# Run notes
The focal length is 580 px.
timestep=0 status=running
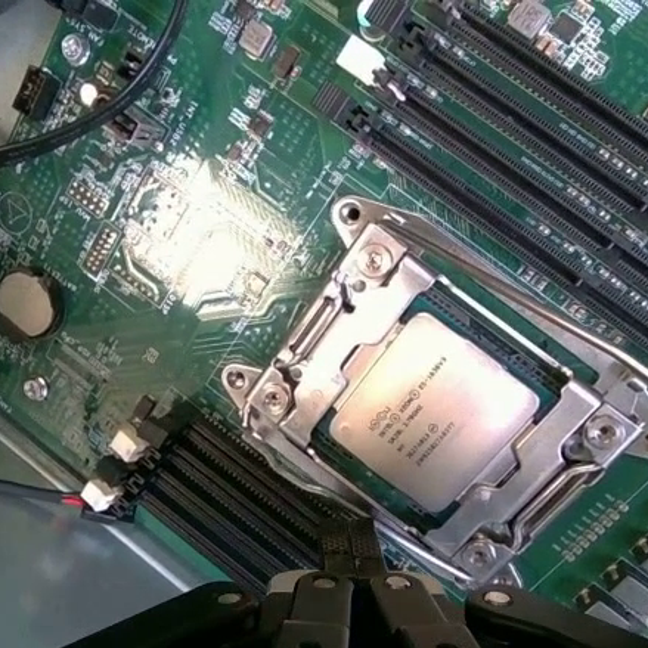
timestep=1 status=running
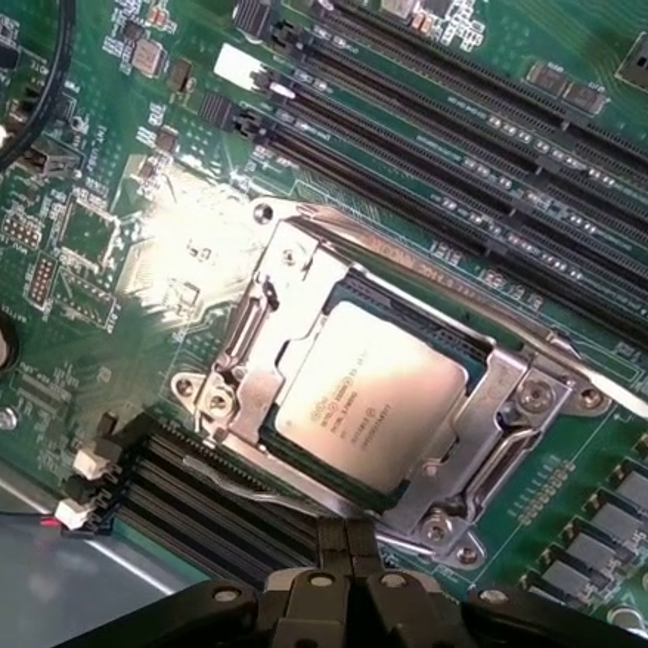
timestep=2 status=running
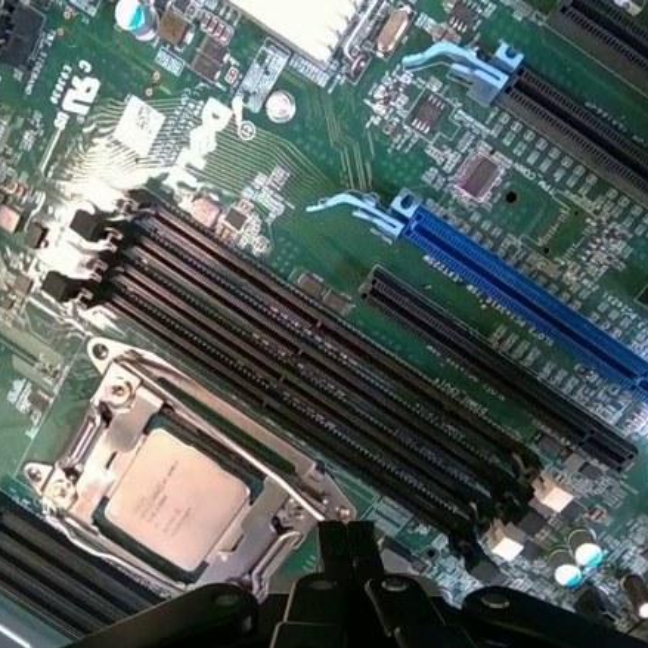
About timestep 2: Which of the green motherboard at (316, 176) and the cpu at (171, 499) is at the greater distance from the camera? the cpu
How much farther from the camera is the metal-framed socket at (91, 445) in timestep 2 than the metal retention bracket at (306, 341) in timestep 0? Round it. 4 centimetres
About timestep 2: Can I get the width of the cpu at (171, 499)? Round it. 4 centimetres
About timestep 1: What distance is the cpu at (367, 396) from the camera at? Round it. 15 centimetres
